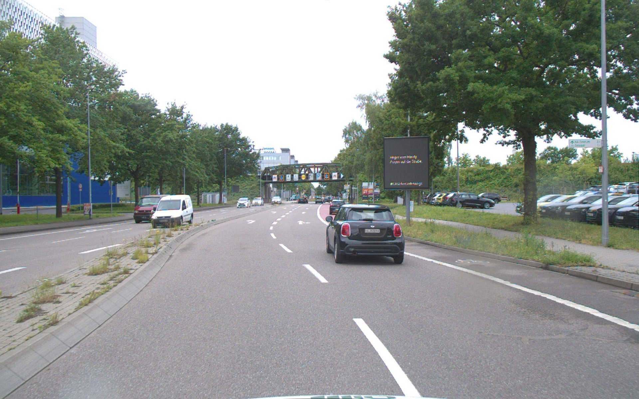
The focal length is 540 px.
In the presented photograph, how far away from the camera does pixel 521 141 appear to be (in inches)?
1025

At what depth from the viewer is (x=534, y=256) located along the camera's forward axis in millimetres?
13539

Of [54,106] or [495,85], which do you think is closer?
[495,85]

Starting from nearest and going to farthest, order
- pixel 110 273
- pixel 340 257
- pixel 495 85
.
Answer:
pixel 110 273 → pixel 340 257 → pixel 495 85

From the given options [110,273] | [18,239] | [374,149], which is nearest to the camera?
[110,273]

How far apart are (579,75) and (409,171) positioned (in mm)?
9857

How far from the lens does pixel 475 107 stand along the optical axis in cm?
2317

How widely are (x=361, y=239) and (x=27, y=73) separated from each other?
108ft

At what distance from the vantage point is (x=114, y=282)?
8.72m

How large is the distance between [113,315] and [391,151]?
920 inches

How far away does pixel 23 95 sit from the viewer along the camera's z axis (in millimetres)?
35620

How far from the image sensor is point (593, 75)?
2591cm

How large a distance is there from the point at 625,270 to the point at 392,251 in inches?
190

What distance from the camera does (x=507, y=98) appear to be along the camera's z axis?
19757mm

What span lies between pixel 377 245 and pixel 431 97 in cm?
1169

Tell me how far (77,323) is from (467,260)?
10420 mm

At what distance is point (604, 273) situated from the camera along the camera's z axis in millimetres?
10904

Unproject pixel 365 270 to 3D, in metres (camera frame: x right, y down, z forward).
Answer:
(0.90, 1.56, 11.84)

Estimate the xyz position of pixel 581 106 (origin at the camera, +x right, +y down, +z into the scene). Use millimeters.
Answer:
(10480, -3484, 21915)

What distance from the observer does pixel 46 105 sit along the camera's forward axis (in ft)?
127

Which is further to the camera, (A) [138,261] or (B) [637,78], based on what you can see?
(B) [637,78]

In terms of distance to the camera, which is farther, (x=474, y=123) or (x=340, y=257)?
(x=474, y=123)

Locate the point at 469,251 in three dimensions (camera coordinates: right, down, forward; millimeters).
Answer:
(4447, 1627, 16491)
